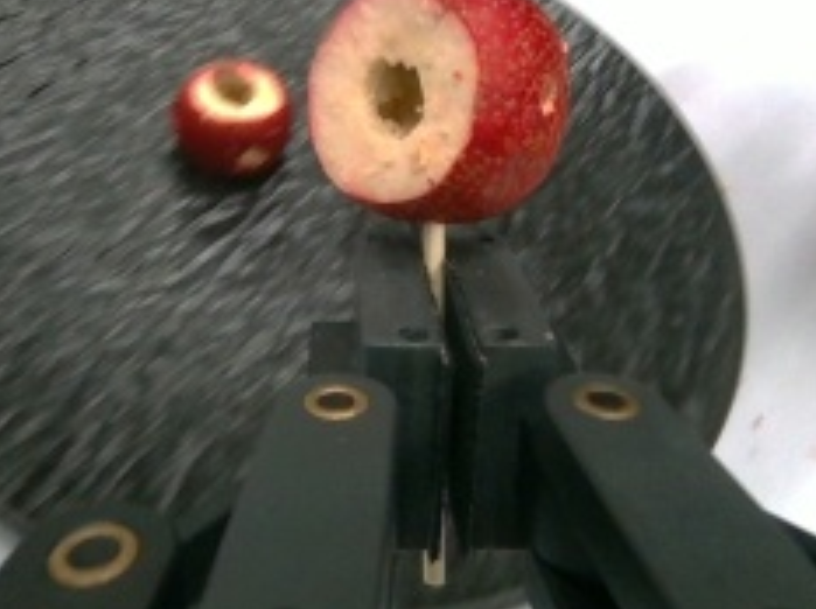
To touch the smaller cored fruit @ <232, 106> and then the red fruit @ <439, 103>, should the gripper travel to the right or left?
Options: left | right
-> right
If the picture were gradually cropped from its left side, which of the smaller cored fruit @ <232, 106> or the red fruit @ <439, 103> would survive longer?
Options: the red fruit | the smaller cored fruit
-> the red fruit
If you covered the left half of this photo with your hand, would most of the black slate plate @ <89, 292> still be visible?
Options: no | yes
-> no
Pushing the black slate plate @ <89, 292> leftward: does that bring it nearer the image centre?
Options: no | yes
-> no
